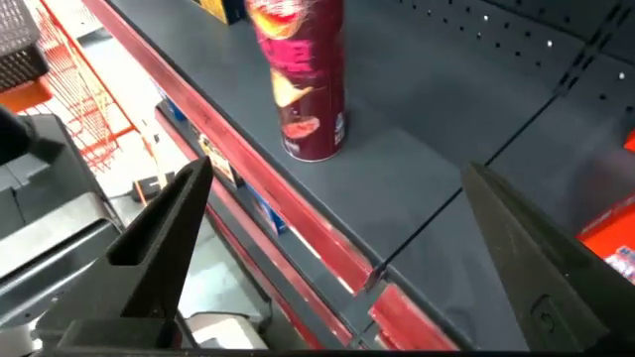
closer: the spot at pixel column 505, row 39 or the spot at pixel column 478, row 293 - the spot at pixel column 478, row 293
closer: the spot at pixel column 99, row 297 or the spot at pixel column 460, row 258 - the spot at pixel column 99, row 297
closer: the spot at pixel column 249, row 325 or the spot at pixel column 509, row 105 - the spot at pixel column 509, row 105
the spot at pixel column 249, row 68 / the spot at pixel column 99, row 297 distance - 38.8 cm
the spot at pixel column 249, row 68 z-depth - 41.6 cm
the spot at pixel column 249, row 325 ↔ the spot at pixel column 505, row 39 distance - 91.8 cm
